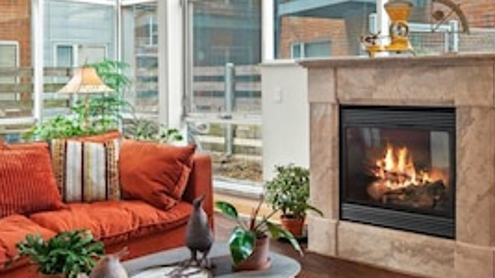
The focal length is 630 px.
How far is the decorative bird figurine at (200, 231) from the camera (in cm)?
269.9
